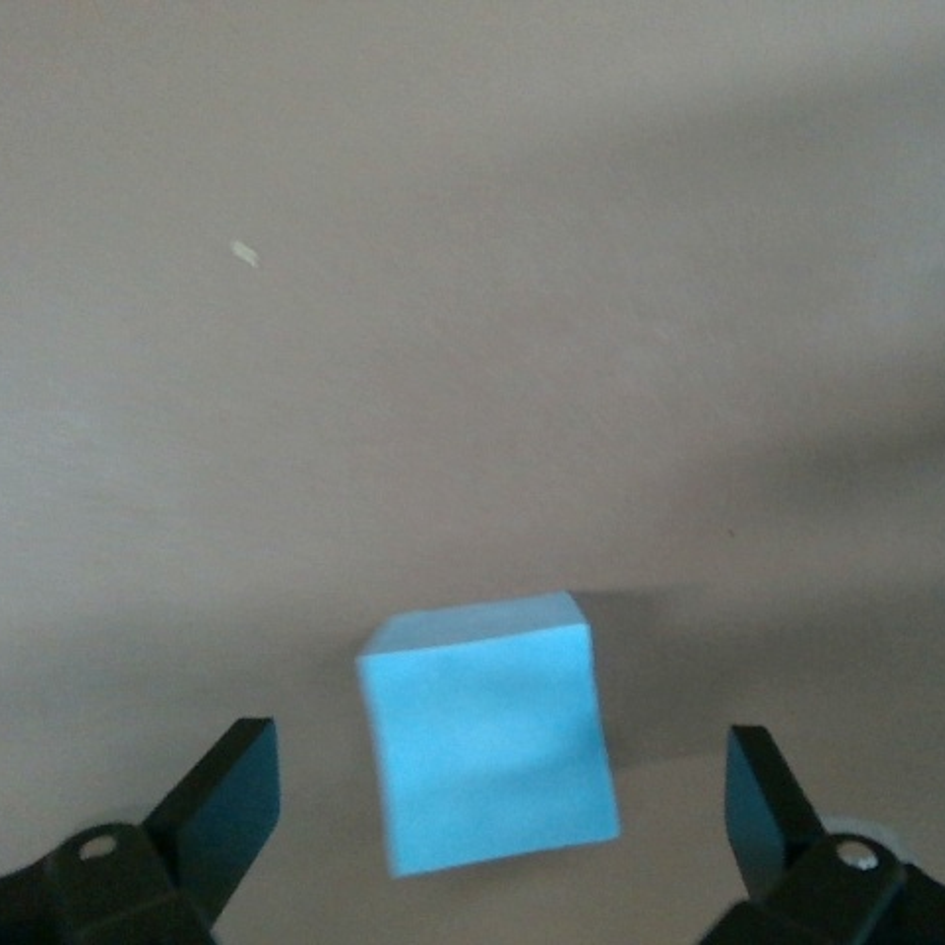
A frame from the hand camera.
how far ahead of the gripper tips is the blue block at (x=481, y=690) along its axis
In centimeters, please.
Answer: 1.9 cm
